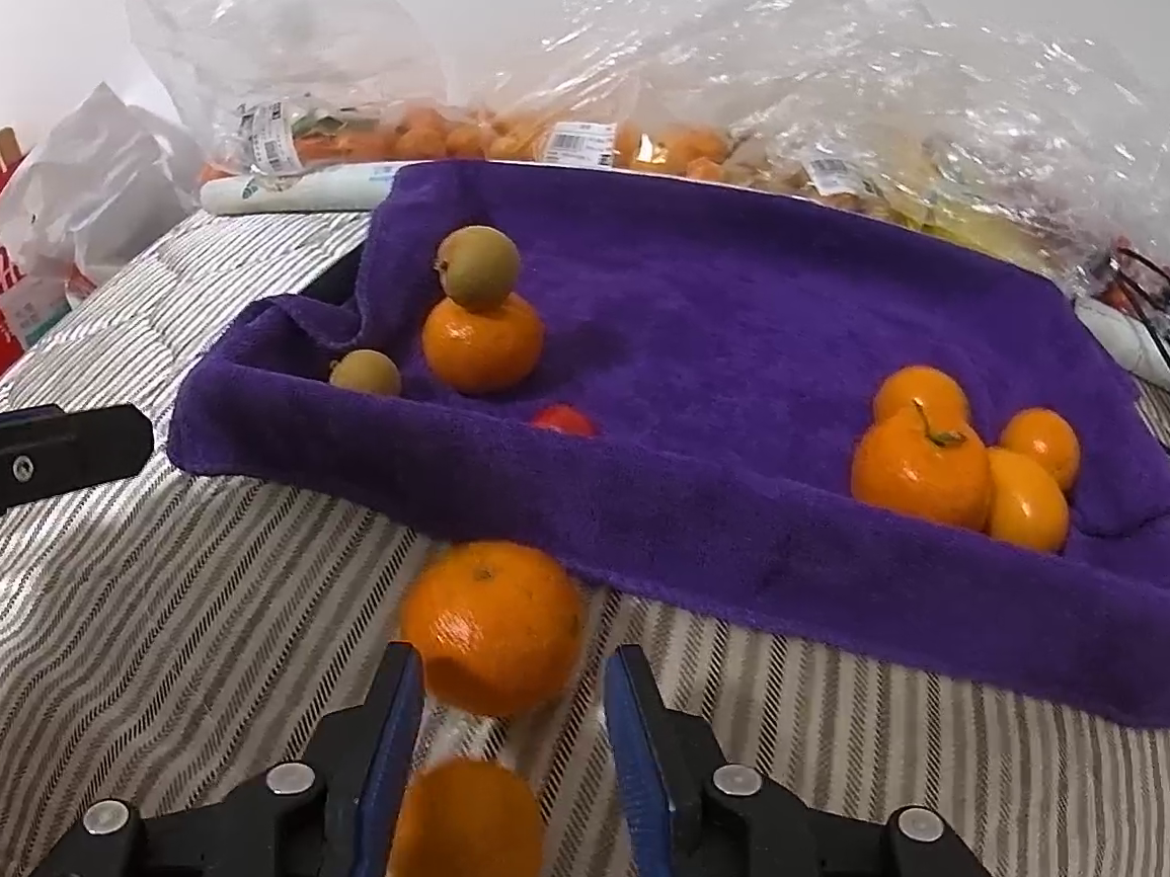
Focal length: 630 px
[request] To get rid of the smaller brown fruit @ (364, 372) with a single half-width crop, which side should I cut away, right or left?
[reply] left
[request] Which would a tape measure from the camera show a bigger reading for, the blurred orange @ (490, 624) or the smaller brown fruit @ (364, 372)?
[reply] the smaller brown fruit
